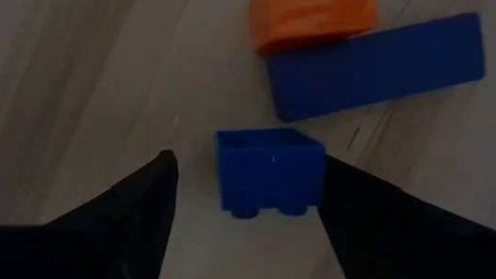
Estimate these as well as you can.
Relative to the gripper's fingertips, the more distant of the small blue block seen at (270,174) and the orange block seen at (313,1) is the orange block.
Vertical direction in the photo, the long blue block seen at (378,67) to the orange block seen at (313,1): up.
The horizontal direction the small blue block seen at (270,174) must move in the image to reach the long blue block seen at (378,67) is right.
